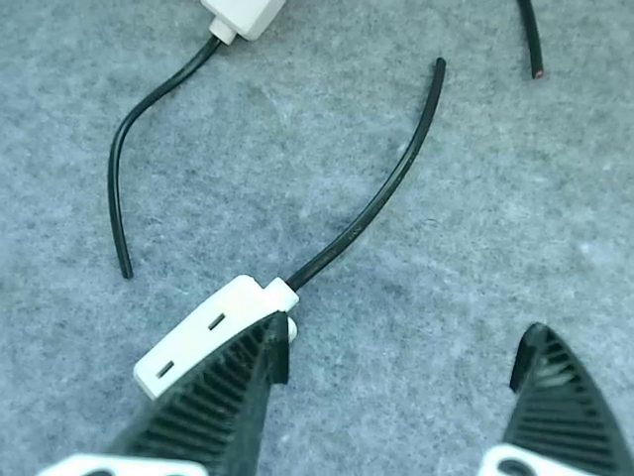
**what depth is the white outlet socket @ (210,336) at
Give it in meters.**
0.148

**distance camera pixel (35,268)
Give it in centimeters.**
18.2

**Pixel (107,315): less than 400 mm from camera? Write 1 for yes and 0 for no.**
1

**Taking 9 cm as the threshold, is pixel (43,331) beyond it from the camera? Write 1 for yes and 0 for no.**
1

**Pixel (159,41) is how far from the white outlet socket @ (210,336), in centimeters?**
15.4

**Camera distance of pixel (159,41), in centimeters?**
22.0

